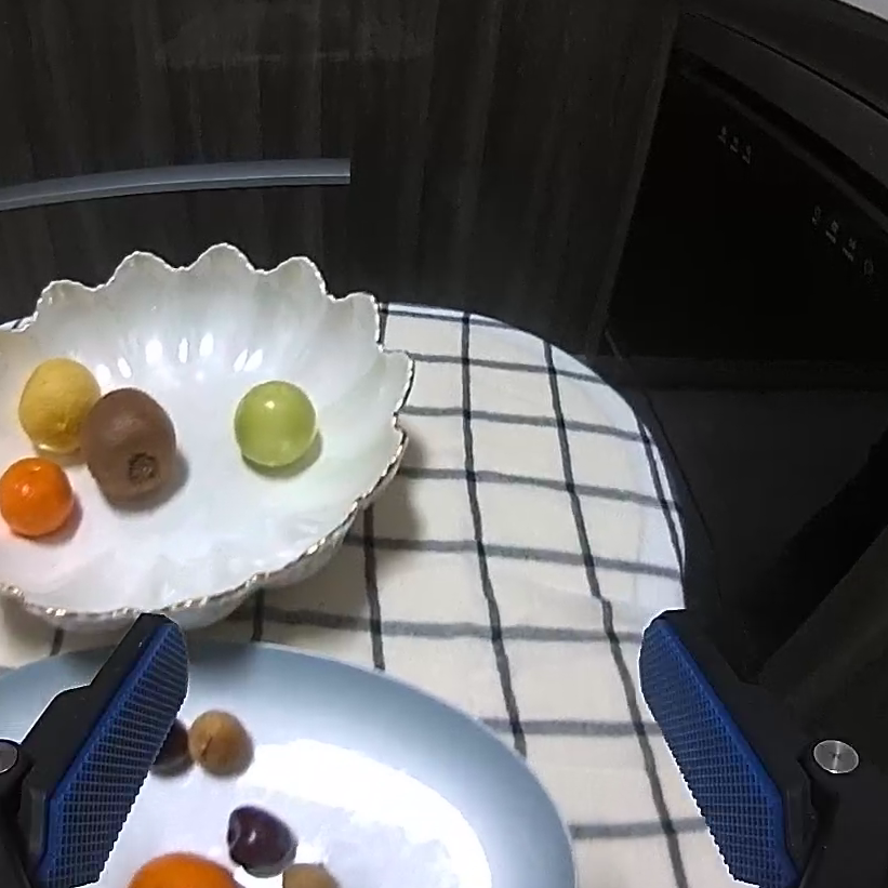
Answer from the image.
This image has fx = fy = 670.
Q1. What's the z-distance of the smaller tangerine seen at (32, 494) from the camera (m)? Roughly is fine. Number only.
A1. 0.32

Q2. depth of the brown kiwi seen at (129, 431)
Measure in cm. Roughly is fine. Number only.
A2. 34

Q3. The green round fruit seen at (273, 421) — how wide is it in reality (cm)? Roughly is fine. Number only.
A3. 5

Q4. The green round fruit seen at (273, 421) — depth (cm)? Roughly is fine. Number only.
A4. 37

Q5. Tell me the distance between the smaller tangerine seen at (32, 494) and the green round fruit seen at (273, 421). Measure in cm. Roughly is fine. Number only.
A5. 14

